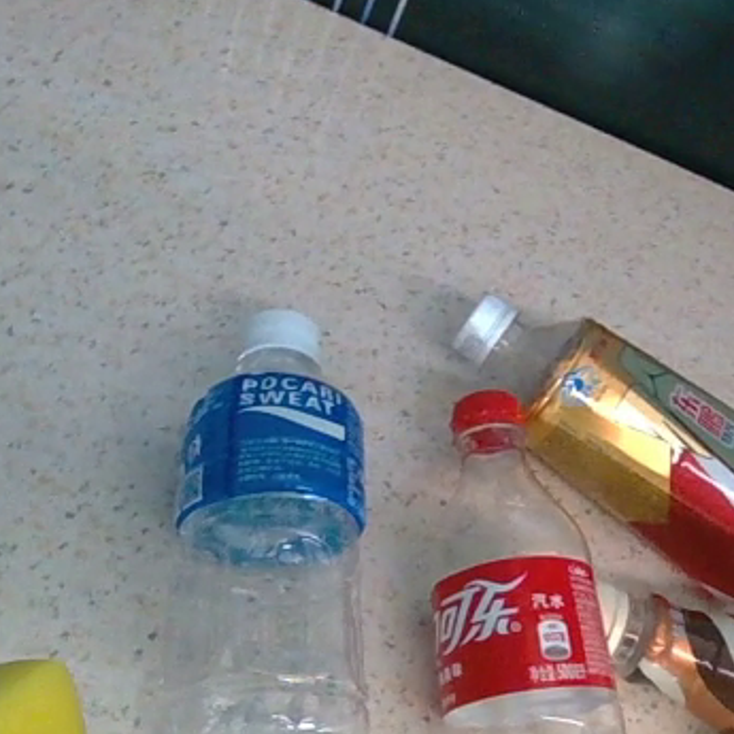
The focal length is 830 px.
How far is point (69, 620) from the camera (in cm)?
27.0
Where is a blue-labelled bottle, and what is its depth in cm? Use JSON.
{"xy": [264, 688], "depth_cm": 22.5}
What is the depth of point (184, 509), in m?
0.265
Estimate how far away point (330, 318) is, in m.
0.383
